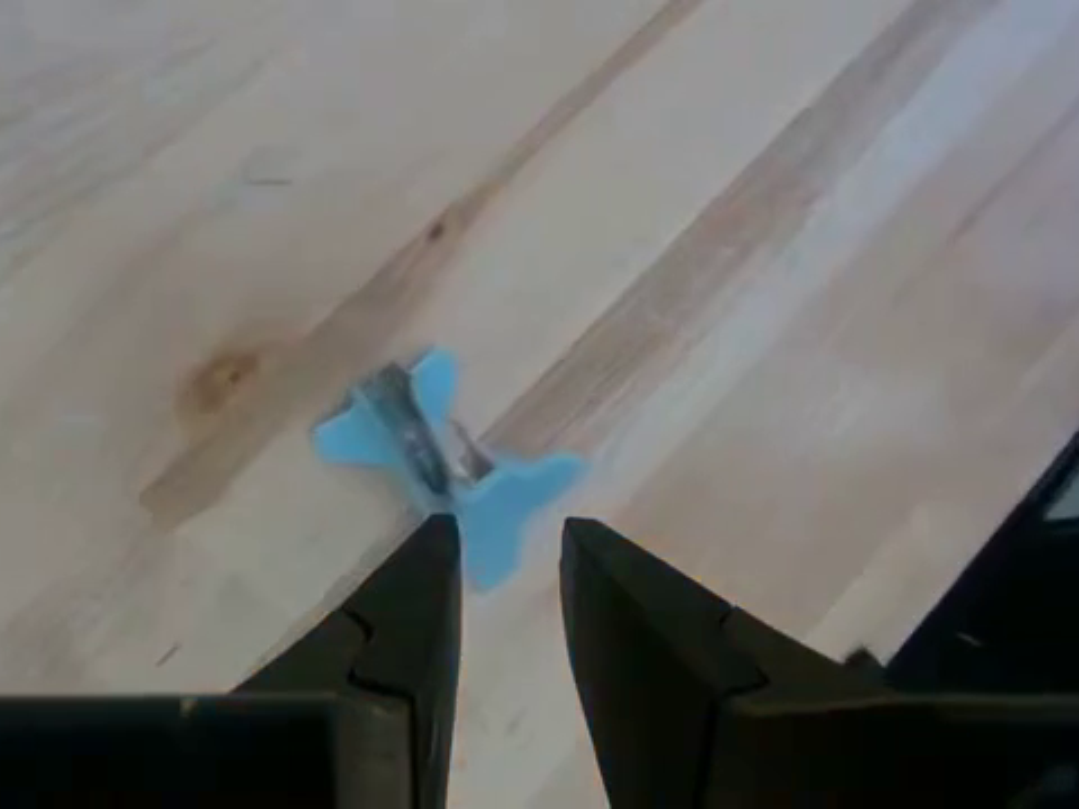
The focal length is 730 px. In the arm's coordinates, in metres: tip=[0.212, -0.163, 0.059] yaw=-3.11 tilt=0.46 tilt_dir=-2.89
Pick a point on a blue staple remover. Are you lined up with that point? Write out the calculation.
Blue staple remover: at (394, 430)
Spot straight below the gripper: (358, 431)
Error right in the image: about 0.009 m
Error up in the image: about 0.000 m
Image right, in the arm's axes = (cos(yaw), sin(yaw)) = (cos(-3.11), sin(-3.11)) = (-1.000, -0.032)
Image up, in the arm's axes = (-sin(yaw), cos(yaw)) = (0.032, -1.000)
Move = error right * image right + error up * image up = 0.009 * (-1.000, -0.032) + 0.000 * (0.032, -1.000) = (-0.009, 0.000) m
Target = tip + move = (0.212, -0.163) + (-0.009, 0.000) = (0.203, -0.163) m
Distance to move = sqrt((-0.009)^2 + 0.000^2) = 0.009 m
Lined up (within 0.02 m)? 0.009 < 0.02, so yes
